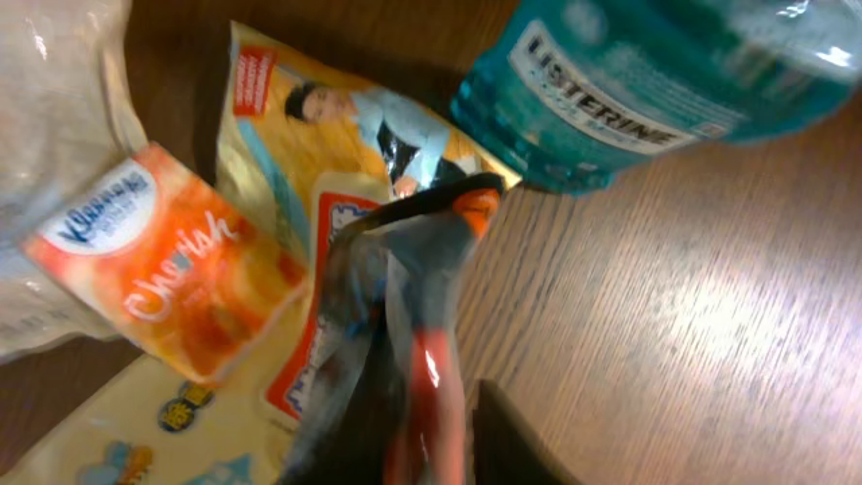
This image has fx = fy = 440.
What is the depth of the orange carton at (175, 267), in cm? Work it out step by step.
Actual span: about 7.6 cm
Edges: (86, 194), (258, 335)
Apparent span = sqrt((258 - 86)^2 + (335 - 194)^2) = 222 px
Distance = focal length * actual span / apparent span = 440 * 7.6 / 222 = 15.1 cm
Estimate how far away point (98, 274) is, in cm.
14.1
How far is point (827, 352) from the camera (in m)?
0.231
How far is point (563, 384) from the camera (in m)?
0.215
